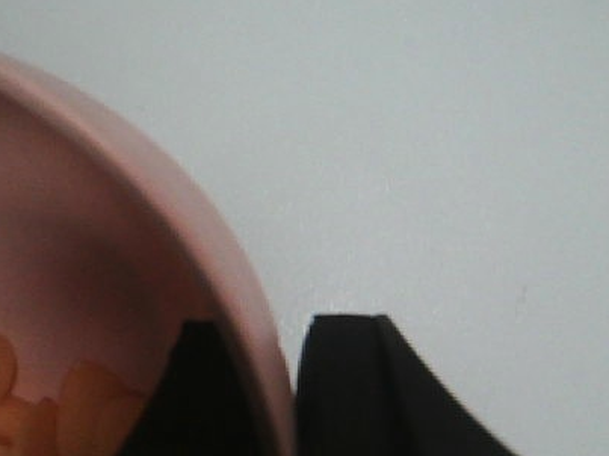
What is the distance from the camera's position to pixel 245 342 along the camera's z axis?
0.358 ft

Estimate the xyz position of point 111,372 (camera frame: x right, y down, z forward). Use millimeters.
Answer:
(-39, 29, 152)

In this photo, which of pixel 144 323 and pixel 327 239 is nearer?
pixel 144 323

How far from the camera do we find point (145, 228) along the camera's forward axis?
0.143 m

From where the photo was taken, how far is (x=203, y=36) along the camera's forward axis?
464mm

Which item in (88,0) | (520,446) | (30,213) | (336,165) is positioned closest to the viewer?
(30,213)

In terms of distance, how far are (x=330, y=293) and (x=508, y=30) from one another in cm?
26.3

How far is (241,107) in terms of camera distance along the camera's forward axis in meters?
0.437

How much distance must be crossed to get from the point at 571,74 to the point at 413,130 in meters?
0.137

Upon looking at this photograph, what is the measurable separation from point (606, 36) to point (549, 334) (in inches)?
10.37

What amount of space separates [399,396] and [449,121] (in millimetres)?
390

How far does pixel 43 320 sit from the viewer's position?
15.3cm

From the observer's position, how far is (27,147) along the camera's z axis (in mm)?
139

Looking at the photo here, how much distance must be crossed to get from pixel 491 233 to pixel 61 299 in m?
0.311

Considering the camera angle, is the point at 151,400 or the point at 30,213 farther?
the point at 30,213

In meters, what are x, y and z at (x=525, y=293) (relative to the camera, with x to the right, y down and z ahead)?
(0.116, 0.034, 0.403)

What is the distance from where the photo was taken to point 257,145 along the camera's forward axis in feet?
1.388

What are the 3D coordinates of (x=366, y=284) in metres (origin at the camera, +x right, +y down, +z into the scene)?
(0.032, 0.029, 0.386)

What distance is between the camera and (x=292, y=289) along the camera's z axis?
1.230ft

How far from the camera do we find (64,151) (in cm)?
13.9

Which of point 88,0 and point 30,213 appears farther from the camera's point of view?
point 88,0

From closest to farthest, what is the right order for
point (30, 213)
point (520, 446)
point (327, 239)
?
point (30, 213)
point (520, 446)
point (327, 239)

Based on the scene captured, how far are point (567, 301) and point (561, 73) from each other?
182 millimetres
